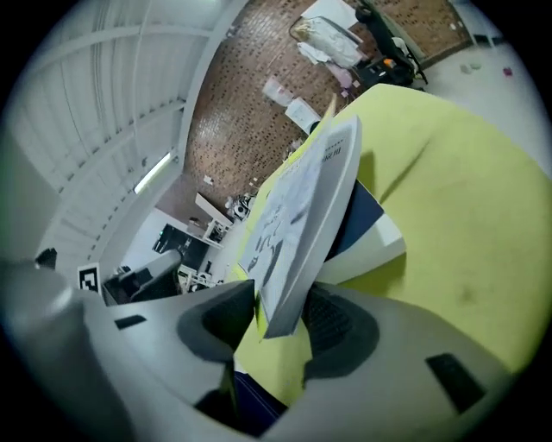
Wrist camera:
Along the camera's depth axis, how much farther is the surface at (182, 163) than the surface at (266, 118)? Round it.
1.2 m
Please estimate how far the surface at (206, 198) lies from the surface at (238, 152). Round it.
2.6 m
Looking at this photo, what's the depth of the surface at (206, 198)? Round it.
4.5 m
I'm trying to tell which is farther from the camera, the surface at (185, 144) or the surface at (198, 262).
the surface at (198, 262)
